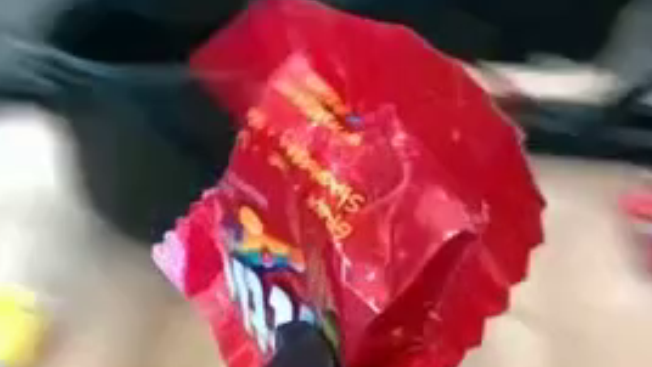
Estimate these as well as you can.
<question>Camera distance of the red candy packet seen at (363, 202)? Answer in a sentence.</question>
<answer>The range from the camera to the red candy packet seen at (363, 202) is 0.100 meters.</answer>
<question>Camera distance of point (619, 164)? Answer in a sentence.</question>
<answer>The range from the camera to point (619, 164) is 0.646 meters.</answer>
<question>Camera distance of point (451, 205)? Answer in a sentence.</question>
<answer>The range from the camera to point (451, 205) is 0.095 meters.</answer>
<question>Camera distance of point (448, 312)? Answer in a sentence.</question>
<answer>The range from the camera to point (448, 312) is 0.093 meters.</answer>
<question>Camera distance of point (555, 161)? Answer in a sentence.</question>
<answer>The range from the camera to point (555, 161) is 0.647 meters.</answer>
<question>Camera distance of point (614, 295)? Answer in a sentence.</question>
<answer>The range from the camera to point (614, 295) is 0.500 meters.</answer>
